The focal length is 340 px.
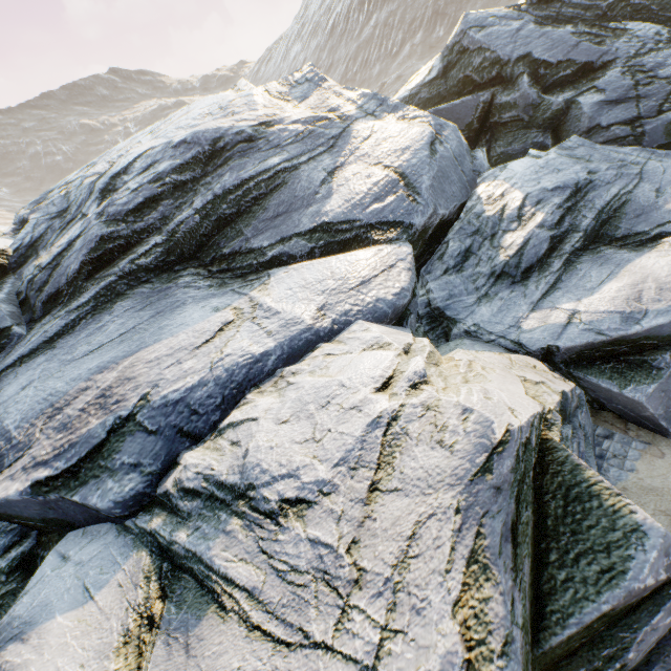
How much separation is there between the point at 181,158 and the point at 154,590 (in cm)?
1002

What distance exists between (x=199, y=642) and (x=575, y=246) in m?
8.83

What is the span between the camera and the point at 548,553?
112 inches

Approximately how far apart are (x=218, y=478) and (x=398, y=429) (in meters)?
2.22

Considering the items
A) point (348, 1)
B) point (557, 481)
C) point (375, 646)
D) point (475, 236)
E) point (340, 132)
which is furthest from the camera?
point (348, 1)

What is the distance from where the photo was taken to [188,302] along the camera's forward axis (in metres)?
7.60

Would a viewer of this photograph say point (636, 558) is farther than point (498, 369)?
No

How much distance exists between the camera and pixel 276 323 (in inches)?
237

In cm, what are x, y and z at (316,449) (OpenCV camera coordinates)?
(-21, 120, 355)

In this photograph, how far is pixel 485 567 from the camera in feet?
7.84

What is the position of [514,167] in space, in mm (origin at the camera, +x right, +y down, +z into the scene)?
(4845, -4561, 9094)

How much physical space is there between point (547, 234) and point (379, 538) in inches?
288

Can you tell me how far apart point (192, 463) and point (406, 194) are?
693 cm

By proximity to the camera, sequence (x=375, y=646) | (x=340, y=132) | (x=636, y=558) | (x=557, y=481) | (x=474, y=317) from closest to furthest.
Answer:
1. (x=375, y=646)
2. (x=636, y=558)
3. (x=557, y=481)
4. (x=474, y=317)
5. (x=340, y=132)

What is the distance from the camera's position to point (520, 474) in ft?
9.47

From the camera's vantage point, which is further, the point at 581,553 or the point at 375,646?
the point at 581,553

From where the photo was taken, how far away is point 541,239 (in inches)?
287

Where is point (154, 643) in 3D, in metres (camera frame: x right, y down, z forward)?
(-1.80, 3.06, 3.33)

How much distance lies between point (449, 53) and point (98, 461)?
17.6 metres

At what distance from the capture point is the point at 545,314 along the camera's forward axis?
21.4 feet

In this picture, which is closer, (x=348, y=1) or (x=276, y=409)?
(x=276, y=409)

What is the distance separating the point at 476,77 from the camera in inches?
501

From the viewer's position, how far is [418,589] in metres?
2.37
